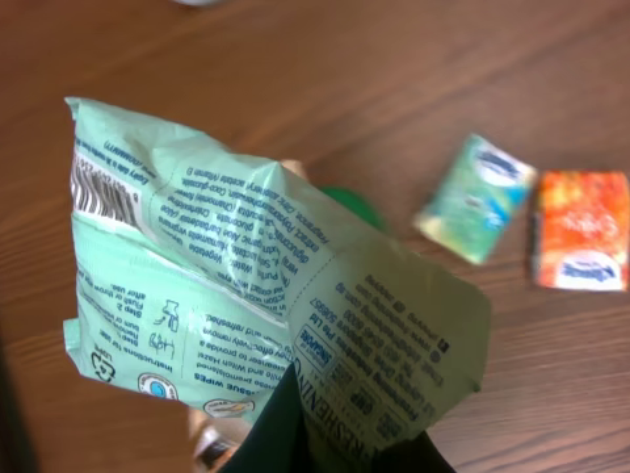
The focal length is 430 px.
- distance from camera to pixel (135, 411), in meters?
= 0.395
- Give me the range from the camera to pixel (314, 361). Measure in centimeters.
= 7.2
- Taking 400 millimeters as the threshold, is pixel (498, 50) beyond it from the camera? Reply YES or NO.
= NO.
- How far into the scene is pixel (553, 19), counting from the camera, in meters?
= 0.286
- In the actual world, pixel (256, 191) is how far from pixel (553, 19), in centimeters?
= 30.5
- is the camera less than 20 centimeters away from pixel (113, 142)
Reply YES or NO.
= YES.
